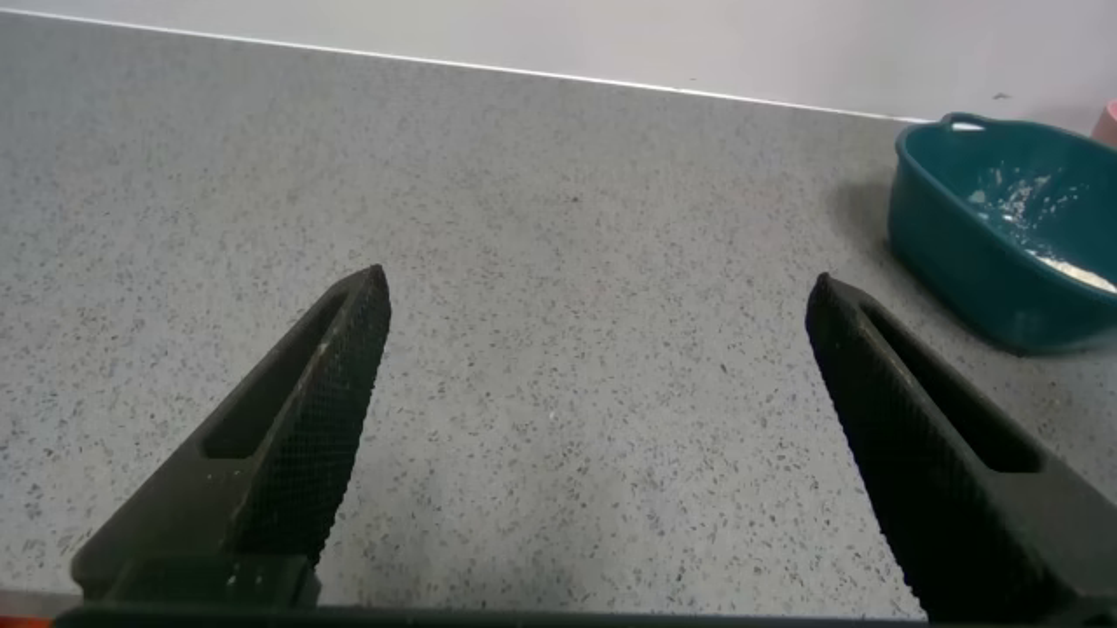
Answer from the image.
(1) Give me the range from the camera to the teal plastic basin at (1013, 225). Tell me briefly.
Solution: 470 mm from the camera.
